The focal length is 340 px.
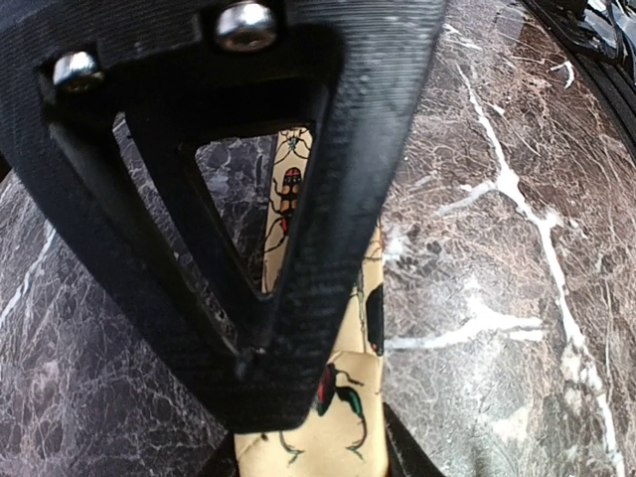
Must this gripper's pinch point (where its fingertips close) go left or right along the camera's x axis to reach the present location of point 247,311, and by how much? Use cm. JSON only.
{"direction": "left", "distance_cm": 1.9}

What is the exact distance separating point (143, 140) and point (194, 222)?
0.086 ft

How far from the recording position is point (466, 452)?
8.7cm

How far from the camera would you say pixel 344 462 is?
0.213ft

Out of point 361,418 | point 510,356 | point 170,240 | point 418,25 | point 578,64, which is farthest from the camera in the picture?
point 578,64

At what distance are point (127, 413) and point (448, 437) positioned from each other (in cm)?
10.9

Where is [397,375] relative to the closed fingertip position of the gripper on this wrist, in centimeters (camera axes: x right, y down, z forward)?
(2.6, -1.0, 1.0)

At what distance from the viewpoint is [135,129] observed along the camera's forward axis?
80mm

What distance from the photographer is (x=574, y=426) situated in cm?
8.5

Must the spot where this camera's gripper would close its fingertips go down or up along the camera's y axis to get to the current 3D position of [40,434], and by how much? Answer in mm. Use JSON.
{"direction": "down", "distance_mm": 24}

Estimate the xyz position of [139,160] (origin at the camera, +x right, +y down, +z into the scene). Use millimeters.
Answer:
(-87, -41, 157)

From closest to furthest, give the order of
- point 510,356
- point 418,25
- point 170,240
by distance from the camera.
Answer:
1. point 418,25
2. point 510,356
3. point 170,240

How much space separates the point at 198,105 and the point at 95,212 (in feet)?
0.16

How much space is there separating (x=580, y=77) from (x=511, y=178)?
16.5 centimetres

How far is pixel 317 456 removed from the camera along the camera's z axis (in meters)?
0.07

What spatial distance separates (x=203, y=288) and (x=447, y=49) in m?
0.22

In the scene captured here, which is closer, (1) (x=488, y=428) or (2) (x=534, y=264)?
(1) (x=488, y=428)

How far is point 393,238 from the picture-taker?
12.8cm

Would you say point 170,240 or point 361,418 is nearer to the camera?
point 361,418

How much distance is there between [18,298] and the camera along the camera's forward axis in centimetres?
12.1

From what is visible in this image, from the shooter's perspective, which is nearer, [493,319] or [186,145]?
[186,145]

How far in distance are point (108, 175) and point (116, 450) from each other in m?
0.10

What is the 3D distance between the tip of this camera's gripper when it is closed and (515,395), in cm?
6.9

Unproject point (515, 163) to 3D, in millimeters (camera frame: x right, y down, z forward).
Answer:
(102, -38, 145)

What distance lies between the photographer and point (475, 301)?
0.371ft

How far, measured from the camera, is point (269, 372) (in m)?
0.05

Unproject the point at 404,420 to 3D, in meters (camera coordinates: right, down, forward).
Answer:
(0.030, 0.057, 0.095)
